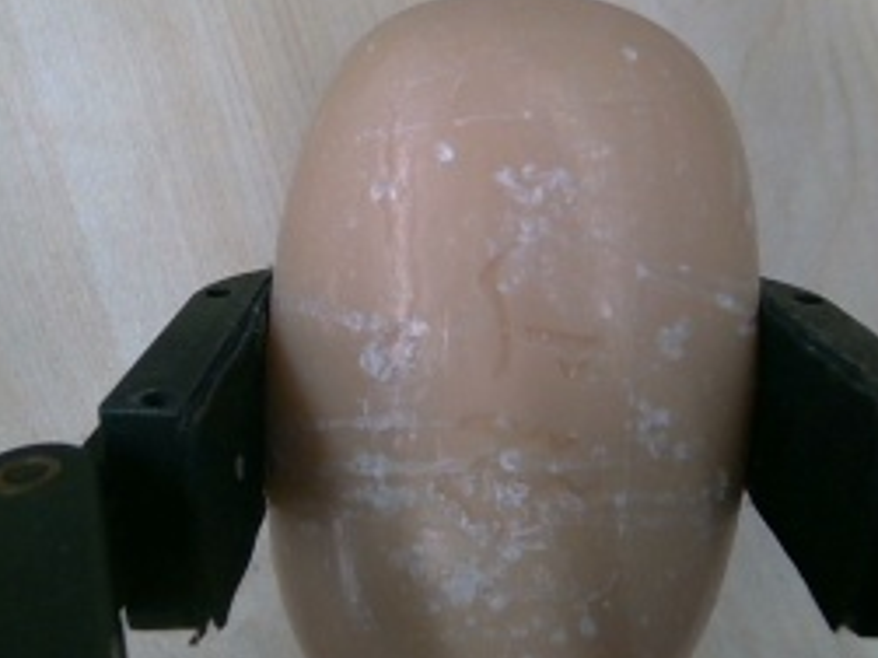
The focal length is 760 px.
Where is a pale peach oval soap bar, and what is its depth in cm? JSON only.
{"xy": [512, 351], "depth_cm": 6.8}
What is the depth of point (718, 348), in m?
0.08
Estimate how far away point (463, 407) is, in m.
0.07
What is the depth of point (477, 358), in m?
0.07
